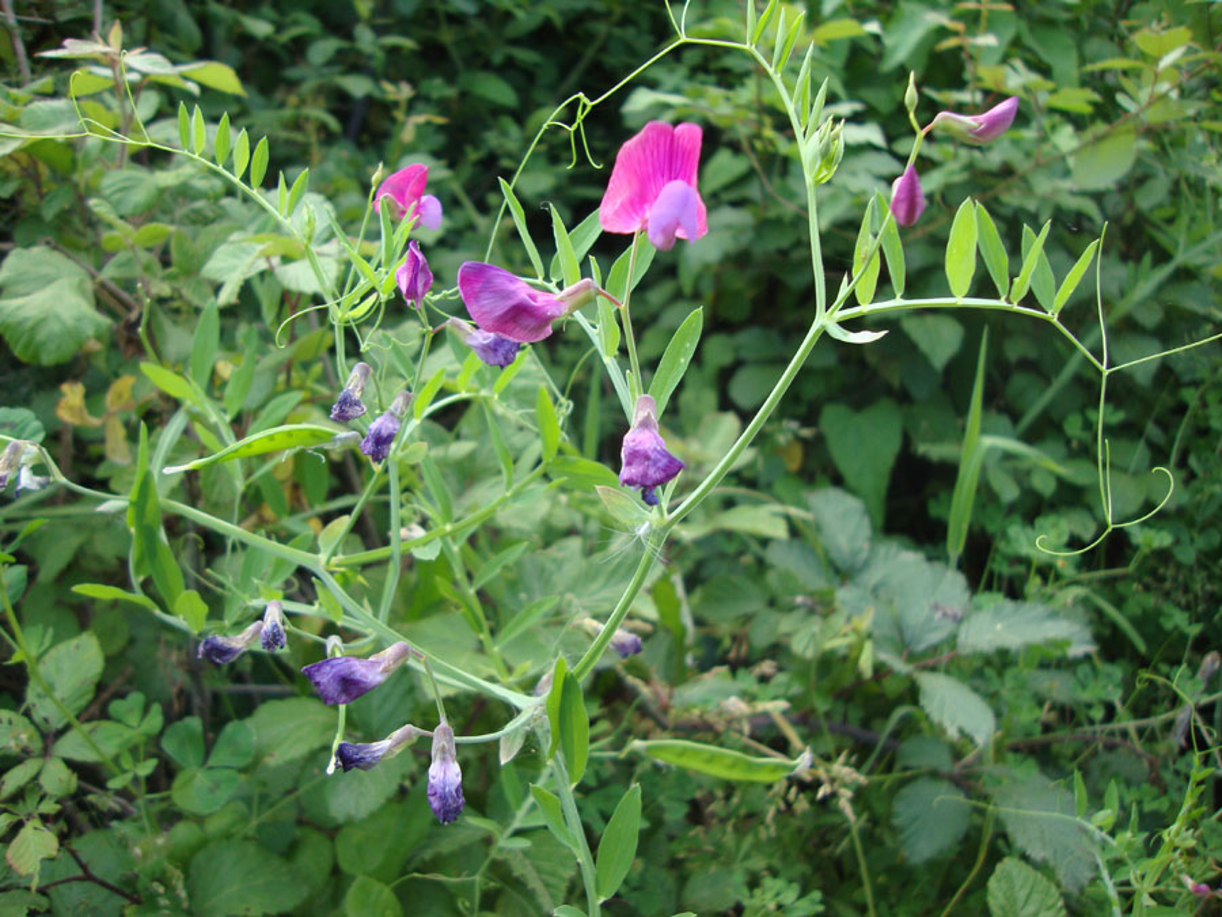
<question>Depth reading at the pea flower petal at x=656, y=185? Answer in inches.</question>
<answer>The camera sees the pea flower petal at x=656, y=185 at a depth of 9.8 in.</answer>
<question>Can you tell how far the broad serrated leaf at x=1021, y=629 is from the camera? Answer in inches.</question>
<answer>The broad serrated leaf at x=1021, y=629 sits 14.2 in from the camera.</answer>
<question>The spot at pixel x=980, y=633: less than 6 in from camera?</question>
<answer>No</answer>
